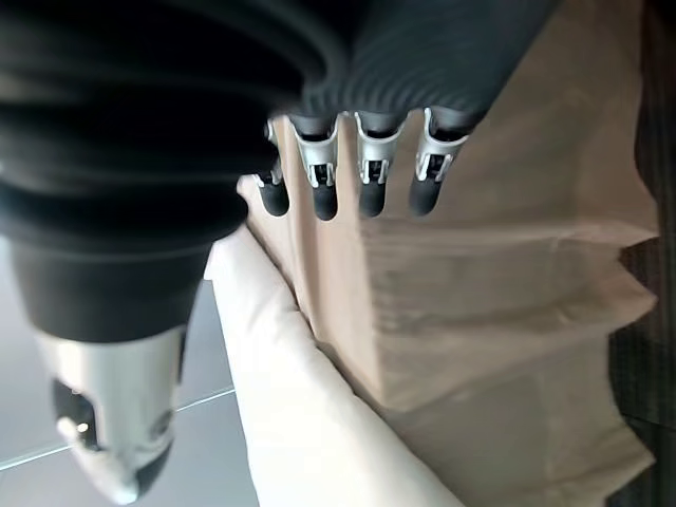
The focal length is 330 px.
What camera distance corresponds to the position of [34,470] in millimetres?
1075

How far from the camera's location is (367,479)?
31.1 cm

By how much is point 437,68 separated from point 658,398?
0.75 meters

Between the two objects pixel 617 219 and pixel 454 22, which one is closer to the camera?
pixel 454 22

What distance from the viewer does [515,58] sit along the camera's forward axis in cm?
7.7

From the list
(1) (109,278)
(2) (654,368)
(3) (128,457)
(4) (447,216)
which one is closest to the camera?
(1) (109,278)

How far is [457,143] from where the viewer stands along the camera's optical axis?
5.25 inches

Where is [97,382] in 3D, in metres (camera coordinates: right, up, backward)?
(-0.044, -0.022, -0.065)

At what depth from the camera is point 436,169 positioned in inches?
6.05

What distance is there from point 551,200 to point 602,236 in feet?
0.29

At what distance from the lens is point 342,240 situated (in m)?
0.31

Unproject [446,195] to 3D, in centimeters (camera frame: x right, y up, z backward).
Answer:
(11.7, 7.0, -31.7)

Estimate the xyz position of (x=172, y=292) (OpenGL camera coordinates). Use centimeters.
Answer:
(-2.8, -0.4, -6.3)

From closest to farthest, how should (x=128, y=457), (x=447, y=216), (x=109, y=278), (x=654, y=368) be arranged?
(x=109, y=278) < (x=128, y=457) < (x=447, y=216) < (x=654, y=368)

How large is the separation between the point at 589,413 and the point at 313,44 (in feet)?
1.66

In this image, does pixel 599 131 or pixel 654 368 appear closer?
pixel 599 131

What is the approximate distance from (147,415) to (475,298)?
32.9 cm

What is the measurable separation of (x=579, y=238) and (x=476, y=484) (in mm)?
284

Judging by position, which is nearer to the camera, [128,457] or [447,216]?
[128,457]

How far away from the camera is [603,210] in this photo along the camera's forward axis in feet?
1.24

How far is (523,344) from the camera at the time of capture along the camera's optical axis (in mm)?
360

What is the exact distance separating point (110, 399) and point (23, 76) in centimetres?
5.7

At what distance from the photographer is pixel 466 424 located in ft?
1.13
